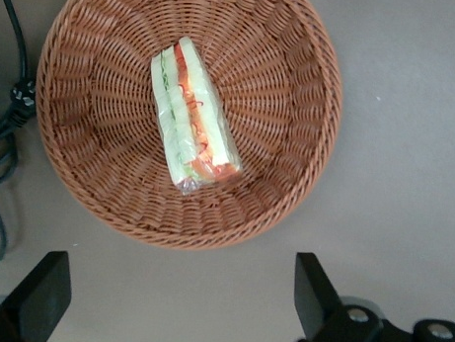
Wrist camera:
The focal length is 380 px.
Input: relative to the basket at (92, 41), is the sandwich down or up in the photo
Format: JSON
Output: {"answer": "down"}
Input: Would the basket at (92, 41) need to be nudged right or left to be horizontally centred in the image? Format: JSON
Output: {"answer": "right"}
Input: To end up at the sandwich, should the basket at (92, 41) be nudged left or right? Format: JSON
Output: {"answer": "right"}
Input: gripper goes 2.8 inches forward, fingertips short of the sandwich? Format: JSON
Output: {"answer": true}
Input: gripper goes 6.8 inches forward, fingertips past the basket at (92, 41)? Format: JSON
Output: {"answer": false}
